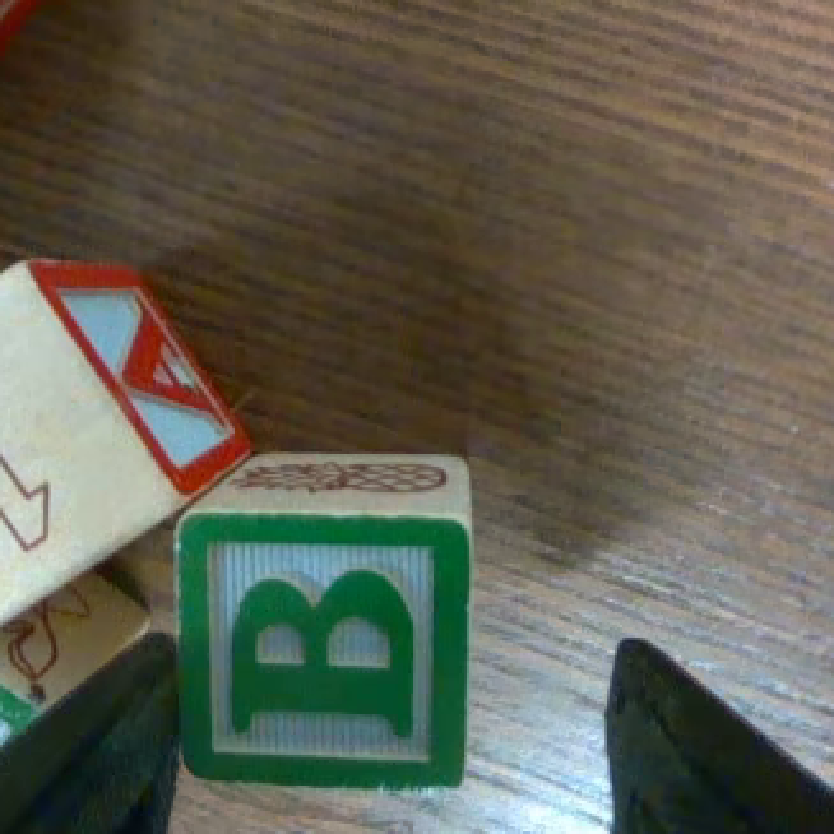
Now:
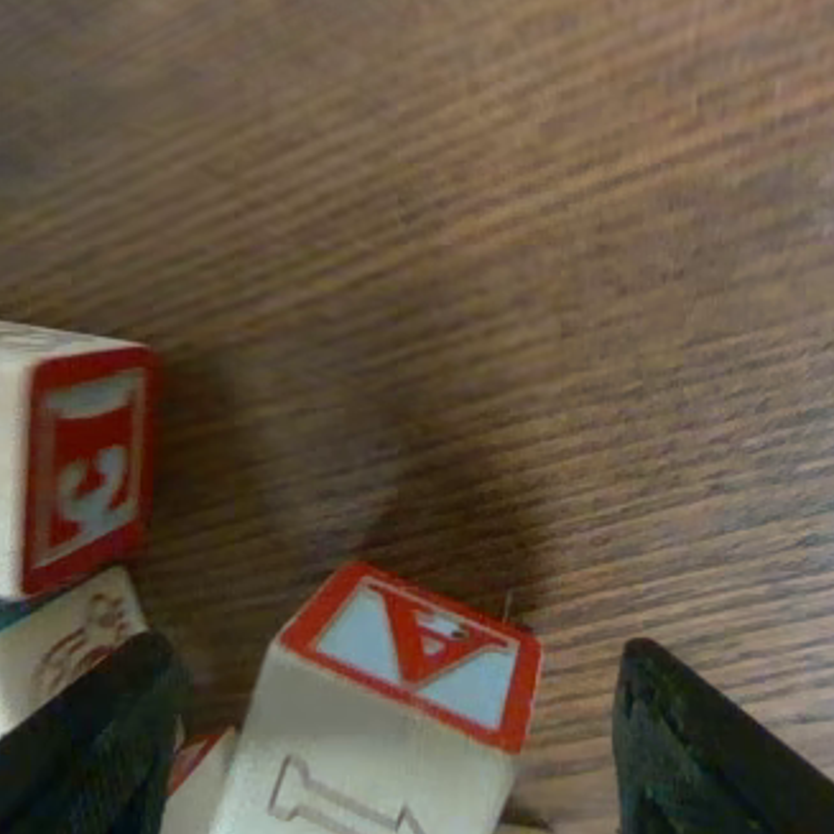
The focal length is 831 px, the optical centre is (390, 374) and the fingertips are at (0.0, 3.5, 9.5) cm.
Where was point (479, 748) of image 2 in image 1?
[154, 472]
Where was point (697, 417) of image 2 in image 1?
[510, 345]
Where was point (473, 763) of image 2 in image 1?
[139, 481]
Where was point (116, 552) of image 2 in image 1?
out of view
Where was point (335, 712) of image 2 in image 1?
[38, 362]
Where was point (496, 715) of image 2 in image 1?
[185, 461]
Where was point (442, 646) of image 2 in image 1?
[170, 384]
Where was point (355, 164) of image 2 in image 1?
out of view
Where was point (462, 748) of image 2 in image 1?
[139, 464]
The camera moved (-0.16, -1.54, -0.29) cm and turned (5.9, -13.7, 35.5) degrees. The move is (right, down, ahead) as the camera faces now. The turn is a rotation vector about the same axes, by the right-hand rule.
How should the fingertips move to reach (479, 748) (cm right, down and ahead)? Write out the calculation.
In image 1: (154, 472)
Lens distortion: small
With the camera's turn undone = (154, 472) rotated by (-5.9, 13.7, -35.5) degrees = (469, 611)
Shift in y = 611 − 748 = -137 px
Pixels from centre = 611 − 374 = 237 px
Depth = (focal length × move down − pixels from centre × move ahead) / shift = (831 × (-1.54) − 237 × (-0.29)) / (-137) = (-1279.74 − (-68.73)) / (-137) = -1211.01 / (-137) = 8.8 cm
Right of the camera = (x − centre x) × depth / focal length = (479 − 390) × 8.8 / 831 = 0.9 cm
Down from the camera = (y − centre y) × depth / focal length = (748 − 374) × 8.8 / 831 = 4.0 cm
From the fingertips = (right, down, depth) − fingertips = (0.9, 4.0, 8.8) − (0.0, 3.5, 9.5) = (0.9, 0.5, -0.7) cm
Between the fingers? yes
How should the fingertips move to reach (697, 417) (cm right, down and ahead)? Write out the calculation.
In image 1: (510, 345)
Lens distortion: small
With the camera's turn undone = (510, 345) rotated by (-5.9, 13.7, -35.5) degrees = (694, 296)
Shift in y = 296 − 417 = -121 px
Pixels from centre = 296 − 374 = -78 px
Depth = (focal length × move down − pixels from centre × move ahead) / shift = (831 × (-1.54) − (-78) × (-0.29)) / (-121) = (-1279.74 − 22.62) / (-121) = -1302.36 / (-121) = 10.8 cm
Right of the camera = (x − centre x) × depth / focal length = (697 − 390) × 10.8 / 831 = 4.0 cm
Down from the camera = (y − centre y) × depth / focal length = (417 − 374) × 10.8 / 831 = 0.6 cm
From the fingertips = (right, down, depth) − fingertips = (4.0, 0.6, 10.8) − (0.0, 3.5, 9.5) = (4.0, -2.9, 1.3) cm
Between the fingers? no
